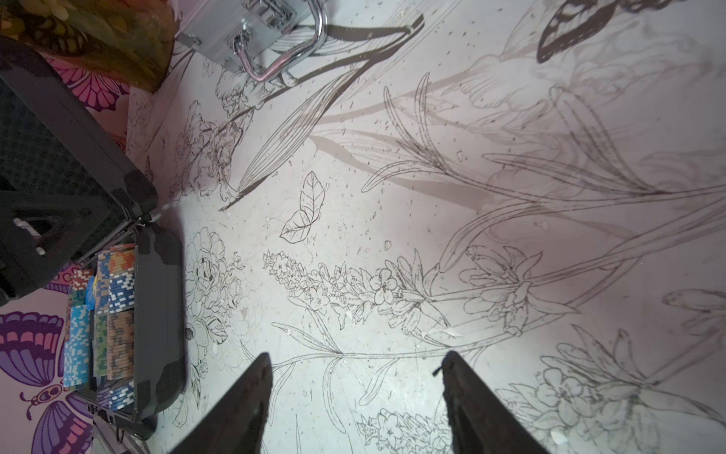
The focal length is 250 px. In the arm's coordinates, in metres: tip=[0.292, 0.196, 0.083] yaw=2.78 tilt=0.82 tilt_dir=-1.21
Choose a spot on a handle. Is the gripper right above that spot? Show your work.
Handle: at (261, 74)
Going straight down, the gripper lands at: (428, 325)
Gap right in the picture ≈ -0.162 m
Gap up in the picture ≈ 0.209 m
Picture right, in the arm's axes = (cos(yaw), sin(yaw)) = (cos(2.78), sin(2.78)) = (-0.935, 0.354)
Picture up, in the arm's axes = (-sin(yaw), cos(yaw)) = (-0.354, -0.935)
Move = gap right × picture right + gap up × picture up = -0.162 × (-0.935, 0.354) + 0.209 × (-0.354, -0.935) = (0.077, -0.253) m
Target = tip + move = (0.292, 0.196) + (0.077, -0.253) = (0.369, -0.057) m
Length of the move = √(0.077² + (-0.253)²) = 0.264 m
Lined up (within 0.02 m)? 0.264 ≥ 0.02, so no
